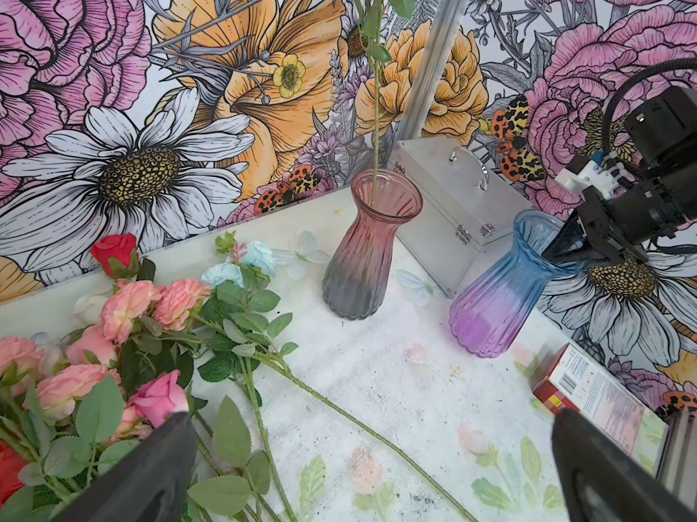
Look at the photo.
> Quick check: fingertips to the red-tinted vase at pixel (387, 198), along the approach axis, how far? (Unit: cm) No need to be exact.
41 cm
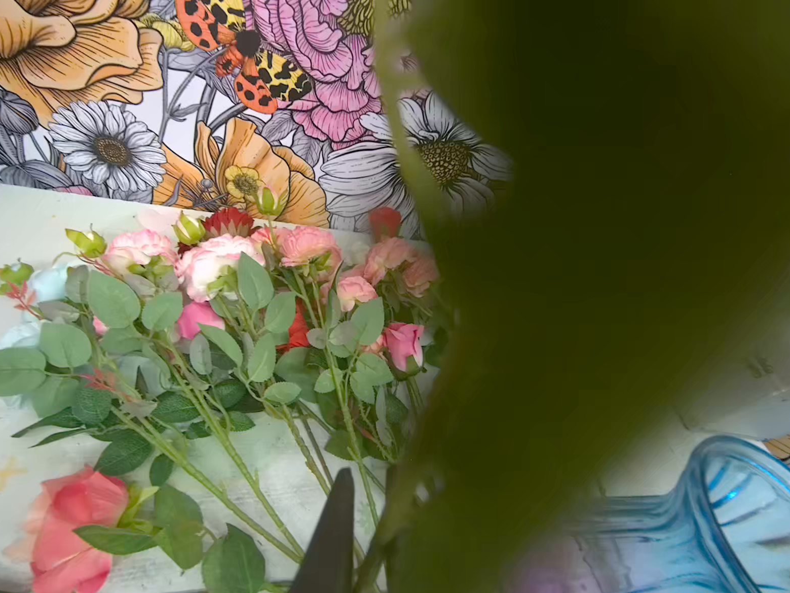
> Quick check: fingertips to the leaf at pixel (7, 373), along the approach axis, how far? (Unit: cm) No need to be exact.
15 cm
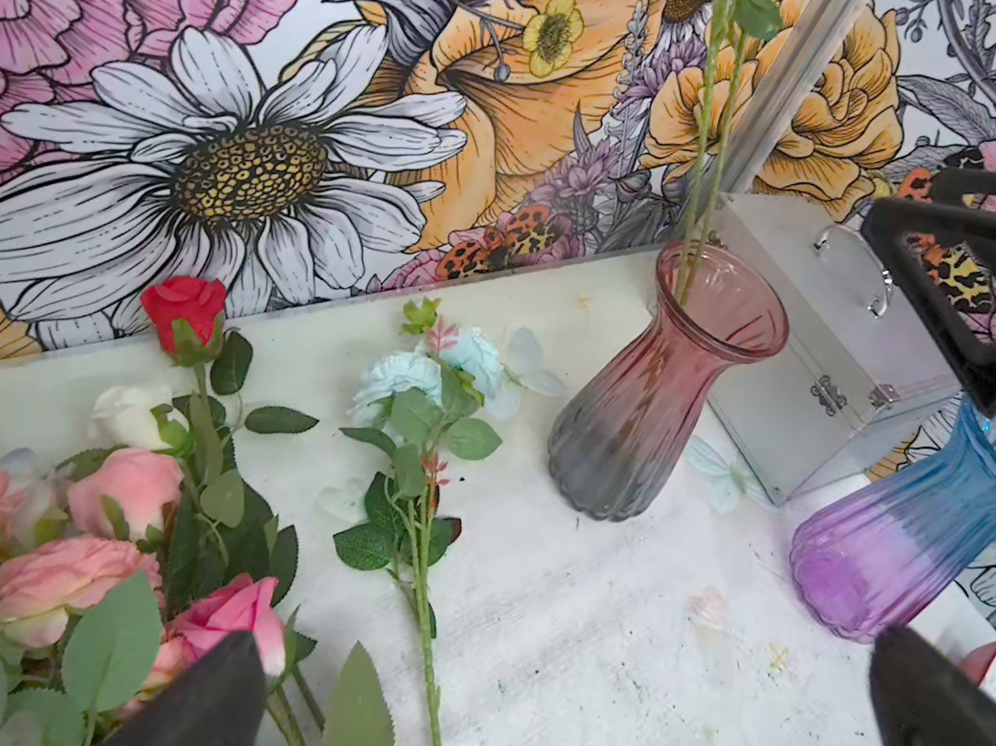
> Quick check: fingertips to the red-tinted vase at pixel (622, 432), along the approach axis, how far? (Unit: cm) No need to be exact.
32 cm
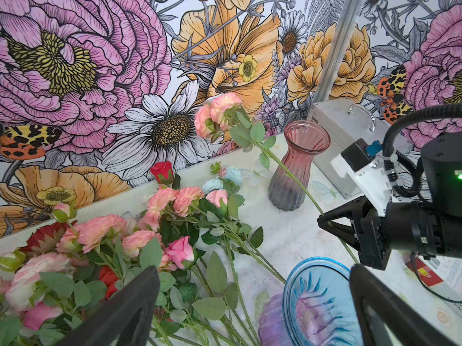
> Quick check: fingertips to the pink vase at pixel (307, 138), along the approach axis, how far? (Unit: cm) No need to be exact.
33 cm
